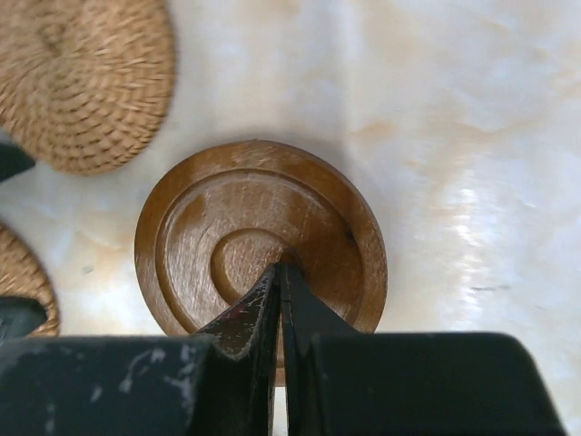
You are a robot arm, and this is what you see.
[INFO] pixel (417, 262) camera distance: 0.142 metres.
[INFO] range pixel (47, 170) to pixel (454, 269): 0.184 metres.
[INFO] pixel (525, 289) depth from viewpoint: 0.136 metres.
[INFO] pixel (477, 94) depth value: 0.121 metres.
